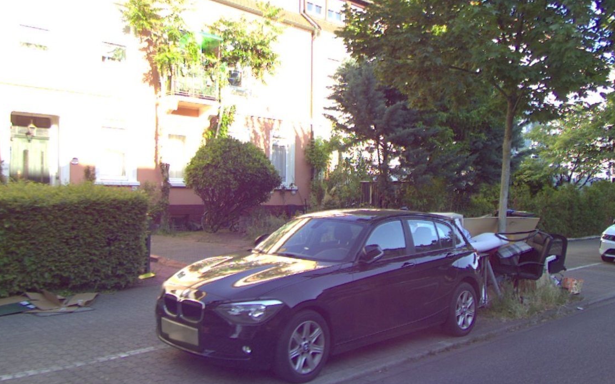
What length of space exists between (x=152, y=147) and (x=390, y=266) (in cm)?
1328

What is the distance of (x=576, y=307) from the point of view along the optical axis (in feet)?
28.9

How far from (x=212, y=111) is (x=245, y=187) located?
3.44 m

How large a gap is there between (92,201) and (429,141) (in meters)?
8.91

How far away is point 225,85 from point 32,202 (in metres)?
12.4

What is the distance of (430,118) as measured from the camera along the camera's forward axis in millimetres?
14107

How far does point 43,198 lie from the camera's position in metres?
7.70

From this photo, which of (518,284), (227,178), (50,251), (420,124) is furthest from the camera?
(227,178)

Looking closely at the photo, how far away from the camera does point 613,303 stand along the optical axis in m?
9.24

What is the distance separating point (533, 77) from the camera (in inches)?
334

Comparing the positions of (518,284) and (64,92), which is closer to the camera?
(518,284)

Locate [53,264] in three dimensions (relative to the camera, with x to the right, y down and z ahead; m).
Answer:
(-3.73, 1.02, 7.73)

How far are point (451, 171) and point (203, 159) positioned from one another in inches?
260

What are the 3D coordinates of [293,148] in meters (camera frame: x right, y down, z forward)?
(-0.59, -1.68, 22.11)

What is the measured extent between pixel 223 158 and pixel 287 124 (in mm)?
6880

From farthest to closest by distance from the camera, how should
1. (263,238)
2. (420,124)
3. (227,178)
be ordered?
(227,178) → (420,124) → (263,238)

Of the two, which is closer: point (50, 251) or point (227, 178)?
point (50, 251)

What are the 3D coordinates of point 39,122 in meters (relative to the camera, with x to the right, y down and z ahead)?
(-8.02, -2.02, 15.75)

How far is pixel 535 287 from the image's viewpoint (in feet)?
29.8

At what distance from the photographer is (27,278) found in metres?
7.54

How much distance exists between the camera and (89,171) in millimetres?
15062

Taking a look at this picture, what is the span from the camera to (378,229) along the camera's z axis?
20.8 ft
